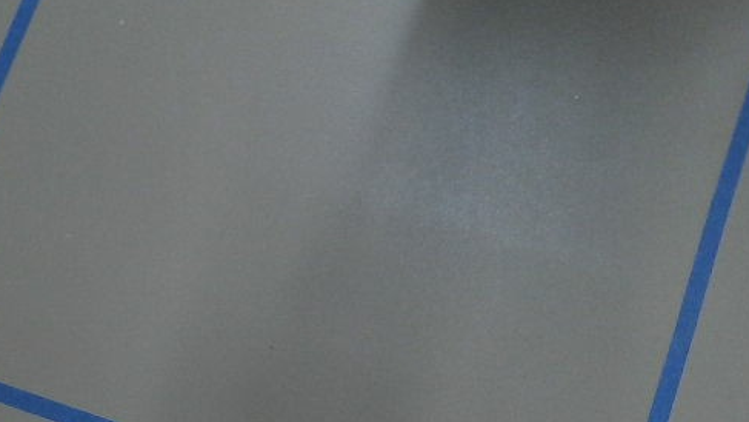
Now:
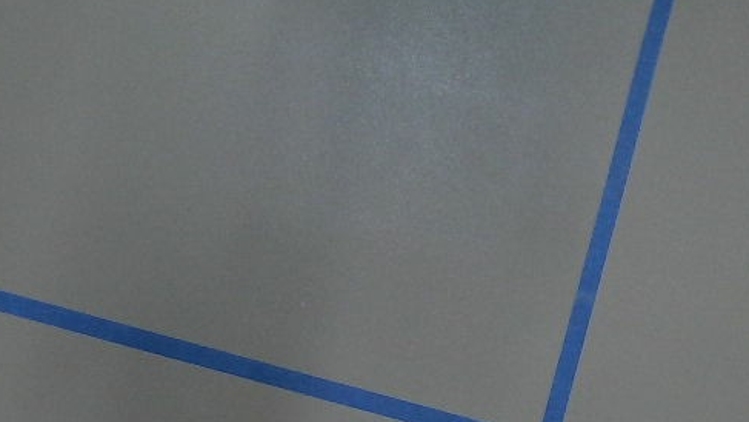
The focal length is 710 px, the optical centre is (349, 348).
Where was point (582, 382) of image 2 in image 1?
out of view
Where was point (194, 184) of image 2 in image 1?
[278, 324]
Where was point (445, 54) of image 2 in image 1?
[518, 211]
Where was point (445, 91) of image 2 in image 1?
[517, 245]
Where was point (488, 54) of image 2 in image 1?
[559, 212]
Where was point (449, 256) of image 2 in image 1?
[516, 402]
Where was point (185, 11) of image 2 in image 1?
[278, 167]
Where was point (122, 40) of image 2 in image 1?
[219, 192]
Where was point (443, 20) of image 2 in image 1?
[517, 179]
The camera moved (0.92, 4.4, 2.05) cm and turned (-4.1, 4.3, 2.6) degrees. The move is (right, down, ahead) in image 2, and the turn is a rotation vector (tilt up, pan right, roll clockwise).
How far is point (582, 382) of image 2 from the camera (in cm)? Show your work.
Same point in image 1: out of view, so can't triangulate
Depth by eye: about 35.6 cm
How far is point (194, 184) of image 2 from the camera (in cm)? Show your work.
Same point in image 1: (278, 324)
Lens distortion: small
Without the rotation = (278, 324) rotated by (4.1, -4.3, -2.6) degrees = (221, 277)
Shift in y = 277 - 184 = 93 px
Pixels from centre = 277 - 348 = -71 px
Depth = (focal length * move down - pixels from centre * move ahead) / shift = (710 * 4.4 - (-71) * 2.05) / 93 = (3124 - (-145.55)) / 93 = 3269.55 / 93 = 35.2 cm
